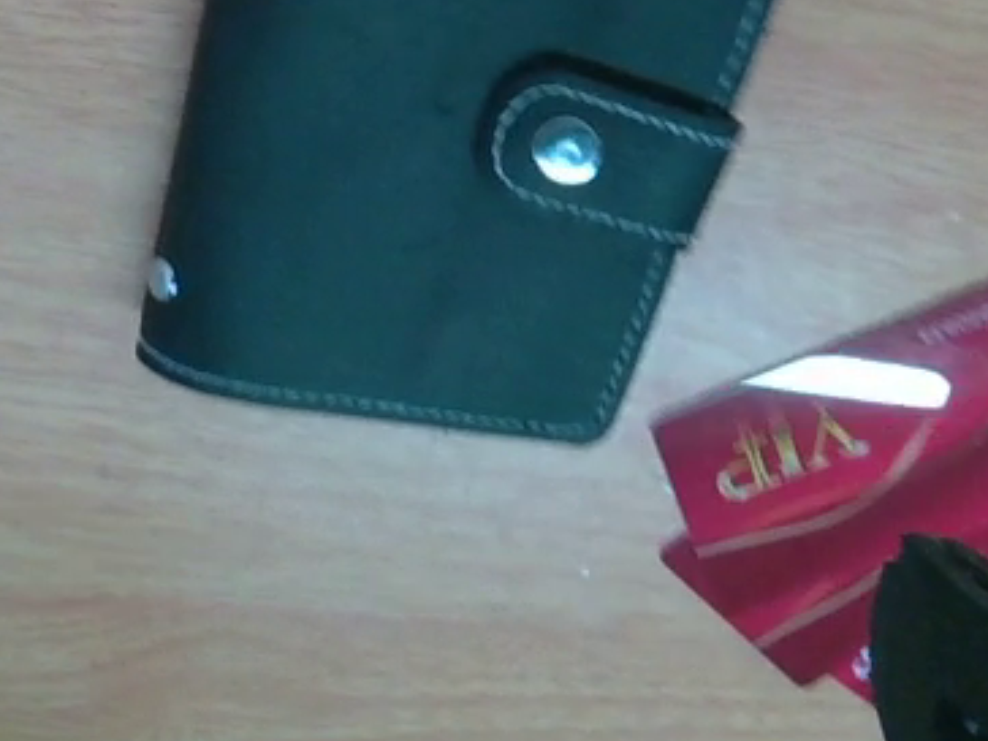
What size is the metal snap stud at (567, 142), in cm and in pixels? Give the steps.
Physical size: about 1.0 cm
Opposite edges: (567, 118), (567, 185)
Size in the image = 185 - 118 = 67 px
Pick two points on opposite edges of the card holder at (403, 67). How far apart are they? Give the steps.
Physical size: about 7.9 cm
Opposite edges: (204, 18), (731, 148)
Size in the image = sqrt((731 - 204)^2 + (148 - 18)^2) = 543 px
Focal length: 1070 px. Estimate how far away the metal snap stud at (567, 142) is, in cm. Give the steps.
Depth = focal length * physical size / size in the image = 1070 * 1.0 / 67 = 16.0 cm
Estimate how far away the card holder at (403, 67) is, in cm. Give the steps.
Depth = focal length * physical size / size in the image = 1070 * 7.9 / 543 = 15.6 cm
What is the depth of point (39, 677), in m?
0.212
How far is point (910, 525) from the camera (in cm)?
21.2
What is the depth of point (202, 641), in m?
0.212
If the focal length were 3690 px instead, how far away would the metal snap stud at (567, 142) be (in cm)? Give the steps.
Depth = focal length * physical size / size in the image = 3690 * 1.0 / 67 = 55.1 cm
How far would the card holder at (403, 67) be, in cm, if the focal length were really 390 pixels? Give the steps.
Depth = focal length * physical size / size in the image = 390 * 7.9 / 543 = 5.7 cm
